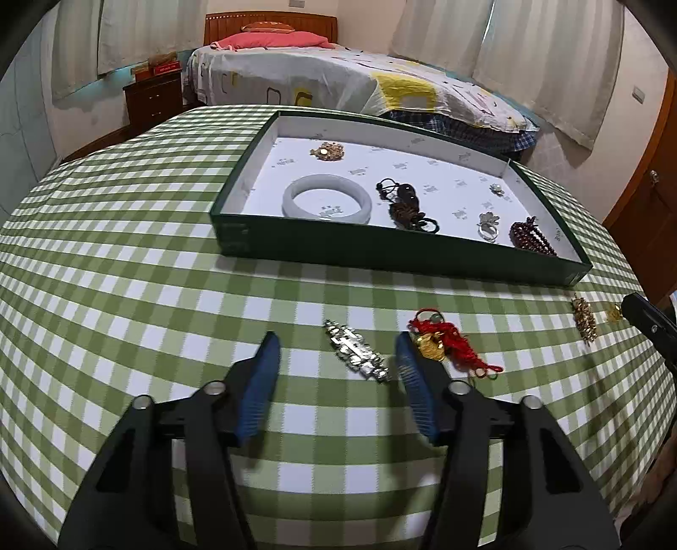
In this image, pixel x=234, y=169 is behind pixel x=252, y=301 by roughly 23 mm.
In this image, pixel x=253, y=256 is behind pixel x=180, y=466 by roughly 82 mm.
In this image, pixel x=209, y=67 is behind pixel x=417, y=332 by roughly 905 mm.
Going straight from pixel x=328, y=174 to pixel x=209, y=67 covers 1587 mm.
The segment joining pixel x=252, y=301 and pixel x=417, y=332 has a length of 94 mm.
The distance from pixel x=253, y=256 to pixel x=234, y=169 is 66 mm.
